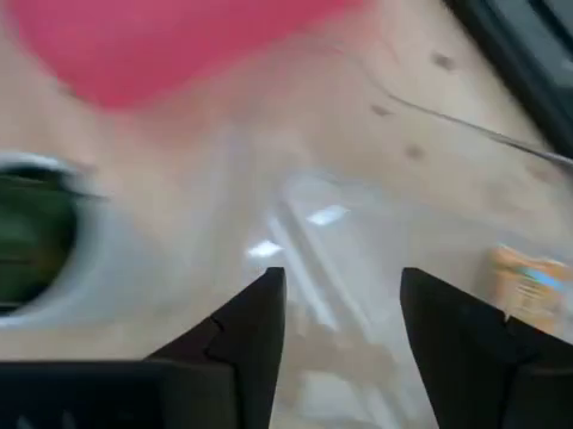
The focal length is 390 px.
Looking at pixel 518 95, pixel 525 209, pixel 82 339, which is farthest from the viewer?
pixel 518 95

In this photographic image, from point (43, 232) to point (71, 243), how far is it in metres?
0.012

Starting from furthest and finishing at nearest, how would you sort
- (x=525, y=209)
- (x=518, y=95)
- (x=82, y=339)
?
(x=518, y=95) → (x=525, y=209) → (x=82, y=339)

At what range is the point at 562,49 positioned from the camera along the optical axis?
0.924 ft

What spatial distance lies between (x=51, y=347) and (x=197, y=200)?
11.8cm

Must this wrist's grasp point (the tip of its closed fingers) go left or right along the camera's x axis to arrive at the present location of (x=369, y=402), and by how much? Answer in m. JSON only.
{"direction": "right", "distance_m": 0.031}

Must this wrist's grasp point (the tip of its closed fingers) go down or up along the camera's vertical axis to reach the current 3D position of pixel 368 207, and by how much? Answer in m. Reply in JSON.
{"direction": "up", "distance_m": 0.023}

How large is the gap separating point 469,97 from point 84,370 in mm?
306

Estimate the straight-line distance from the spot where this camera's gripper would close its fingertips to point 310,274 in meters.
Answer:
0.132

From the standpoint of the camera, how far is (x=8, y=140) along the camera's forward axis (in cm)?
26.1

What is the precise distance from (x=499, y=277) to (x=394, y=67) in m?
0.167

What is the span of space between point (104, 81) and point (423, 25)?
0.236 meters

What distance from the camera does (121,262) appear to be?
0.239 m

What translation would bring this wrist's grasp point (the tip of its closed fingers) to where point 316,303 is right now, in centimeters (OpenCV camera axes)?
(0.2, 3.5, 12.5)

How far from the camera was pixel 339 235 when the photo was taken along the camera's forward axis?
0.246m

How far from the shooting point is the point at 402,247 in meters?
0.244

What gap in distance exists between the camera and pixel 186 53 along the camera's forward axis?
24.5cm

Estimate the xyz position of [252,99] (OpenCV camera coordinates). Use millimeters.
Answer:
(-24, -81, 274)

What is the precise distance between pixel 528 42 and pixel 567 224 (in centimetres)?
14.0

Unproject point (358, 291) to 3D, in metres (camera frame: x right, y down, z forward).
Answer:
(0.045, 0.047, 0.236)

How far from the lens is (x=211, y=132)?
10.49 inches

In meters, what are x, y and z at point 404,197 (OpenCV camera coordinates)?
(0.079, -0.012, 0.255)

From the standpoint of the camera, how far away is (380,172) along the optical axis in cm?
26.0

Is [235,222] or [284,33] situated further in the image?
[284,33]

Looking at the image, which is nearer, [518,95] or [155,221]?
[155,221]

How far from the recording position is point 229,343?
63mm

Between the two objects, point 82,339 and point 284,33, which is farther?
point 284,33
